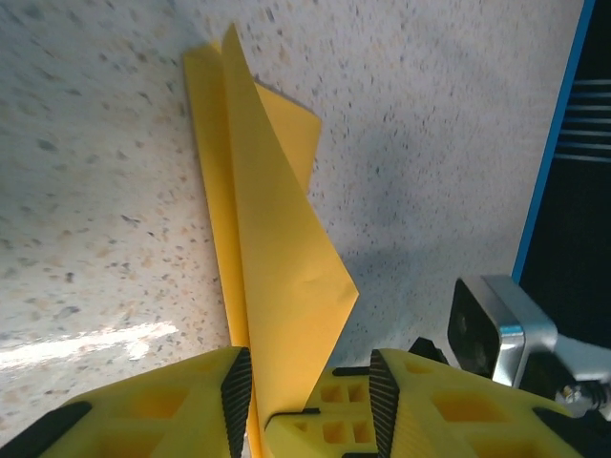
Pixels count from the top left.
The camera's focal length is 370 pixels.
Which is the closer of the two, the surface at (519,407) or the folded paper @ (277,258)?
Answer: the surface at (519,407)
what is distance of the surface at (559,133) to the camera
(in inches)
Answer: 22.5 inches
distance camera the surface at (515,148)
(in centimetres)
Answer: 41.2 centimetres
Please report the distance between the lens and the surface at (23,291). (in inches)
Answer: 4.4 inches
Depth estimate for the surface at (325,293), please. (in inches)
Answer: 5.2 inches
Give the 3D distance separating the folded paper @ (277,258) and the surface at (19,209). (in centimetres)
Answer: 7.9 centimetres
